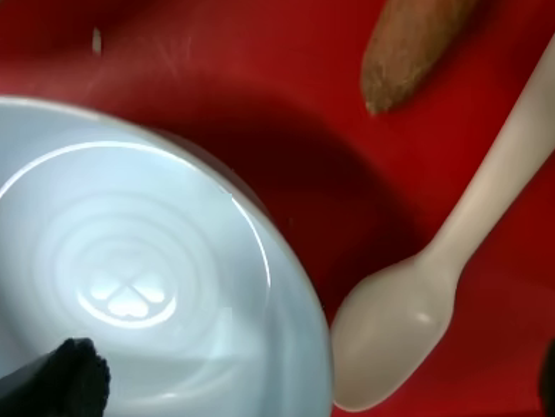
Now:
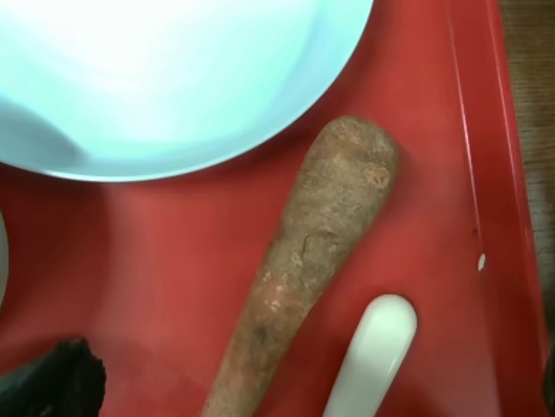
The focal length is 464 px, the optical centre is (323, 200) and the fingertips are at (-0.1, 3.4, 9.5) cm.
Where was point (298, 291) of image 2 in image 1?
out of view
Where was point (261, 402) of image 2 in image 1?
[456, 35]
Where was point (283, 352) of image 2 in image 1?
out of view
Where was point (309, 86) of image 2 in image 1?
out of view
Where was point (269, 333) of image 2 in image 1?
out of view
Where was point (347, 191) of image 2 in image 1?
out of view
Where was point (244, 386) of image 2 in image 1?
[436, 7]
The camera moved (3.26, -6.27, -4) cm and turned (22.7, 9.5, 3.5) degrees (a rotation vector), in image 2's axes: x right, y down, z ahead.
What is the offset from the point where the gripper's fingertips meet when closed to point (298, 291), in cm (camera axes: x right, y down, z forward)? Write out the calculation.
In image 1: out of view, so can't triangulate
Estimated depth ≈ 15.5 cm
Right of the camera = (x - centre x) * depth / focal length = (298 - 323) * 15.5 / 464 = -0.8 cm
Down from the camera = (y - centre y) * depth / focal length = (291 - 200) * 15.5 / 464 = 3.0 cm
From the fingertips = (right, down, depth) - fingertips = (-0.8, 3.0, 15.5) - (-0.1, 3.4, 9.5) = (-0.7, -0.4, 6.0) cm
Between the fingers? no
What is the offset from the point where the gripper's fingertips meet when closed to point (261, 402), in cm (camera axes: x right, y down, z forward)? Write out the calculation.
In image 1: (456, 35)
Lens distortion: small
Without the rotation = (456, 35) rotated by (-22.7, -9.5, -3.5) degrees = (366, 223)
Disparity in y = 223 - 402 = -179 px
Pixels from centre = 223 - 200 = 23 px
Depth = (focal length * move down - pixels from centre * move ahead) / disparity = (464 * (-6.27) - 23 * (-4)) / (-179) = (-2909.28 - (-92)) / (-179) = -2817.28 / (-179) = 15.7 cm
Right of the camera = (x - centre x) * depth / focal length = (261 - 323) * 15.7 / 464 = -2.1 cm
Down from the camera = (y - centre y) * depth / focal length = (402 - 200) * 15.7 / 464 = 6.8 cm
From the fingertips = (right, down, depth) - fingertips = (-2.1, 6.8, 15.7) - (-0.1, 3.4, 9.5) = (-2.0, 3.4, 6.2) cm
Between the fingers? no
